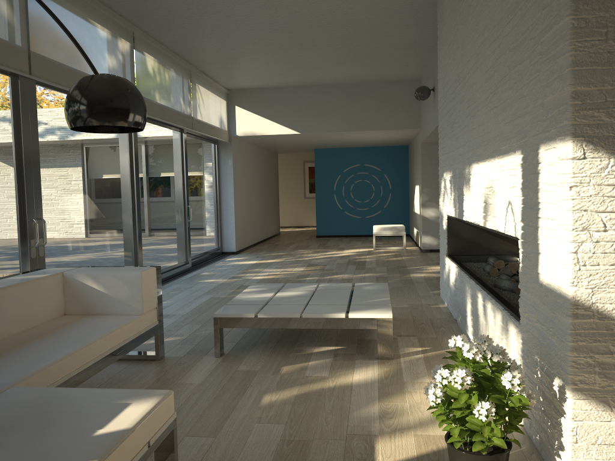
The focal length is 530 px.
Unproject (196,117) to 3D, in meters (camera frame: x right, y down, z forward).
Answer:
(-1.68, -1.60, 8.07)

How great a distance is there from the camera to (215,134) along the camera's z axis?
29.6ft

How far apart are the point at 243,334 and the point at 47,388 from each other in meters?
2.23

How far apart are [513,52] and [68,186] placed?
12.7 feet

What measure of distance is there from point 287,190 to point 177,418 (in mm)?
14585

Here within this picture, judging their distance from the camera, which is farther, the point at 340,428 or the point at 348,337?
the point at 348,337

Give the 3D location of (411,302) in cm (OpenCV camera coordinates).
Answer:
(103, 79, 530)

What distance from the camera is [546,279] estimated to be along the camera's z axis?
2129 mm

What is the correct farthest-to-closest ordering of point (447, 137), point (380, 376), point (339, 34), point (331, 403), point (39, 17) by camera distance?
point (339, 34)
point (447, 137)
point (39, 17)
point (380, 376)
point (331, 403)

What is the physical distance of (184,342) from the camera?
4079mm

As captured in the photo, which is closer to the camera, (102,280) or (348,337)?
(102,280)

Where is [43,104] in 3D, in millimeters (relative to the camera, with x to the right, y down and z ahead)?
(-2199, -991, 4438)

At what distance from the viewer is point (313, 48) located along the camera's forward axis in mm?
7159

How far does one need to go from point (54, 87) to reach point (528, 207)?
4.02m

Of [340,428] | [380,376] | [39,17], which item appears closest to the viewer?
[340,428]

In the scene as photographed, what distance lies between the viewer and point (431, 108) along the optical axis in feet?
25.0

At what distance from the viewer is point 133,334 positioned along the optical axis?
128 inches

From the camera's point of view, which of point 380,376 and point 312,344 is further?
point 312,344

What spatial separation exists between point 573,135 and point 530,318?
0.89 metres

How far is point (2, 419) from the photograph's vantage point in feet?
6.00

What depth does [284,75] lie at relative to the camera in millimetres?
8763

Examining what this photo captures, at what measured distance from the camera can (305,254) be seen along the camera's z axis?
9742 millimetres

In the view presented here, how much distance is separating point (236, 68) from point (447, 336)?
564 cm
